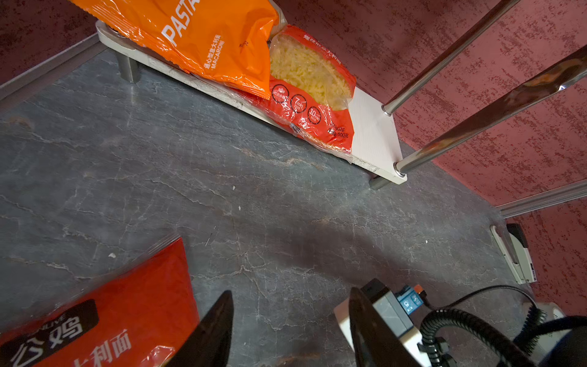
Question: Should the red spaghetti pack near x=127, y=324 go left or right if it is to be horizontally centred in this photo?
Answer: right

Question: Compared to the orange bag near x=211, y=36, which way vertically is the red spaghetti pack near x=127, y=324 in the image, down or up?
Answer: down

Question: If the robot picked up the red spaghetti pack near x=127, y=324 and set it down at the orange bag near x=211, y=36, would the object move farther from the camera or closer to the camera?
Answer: farther

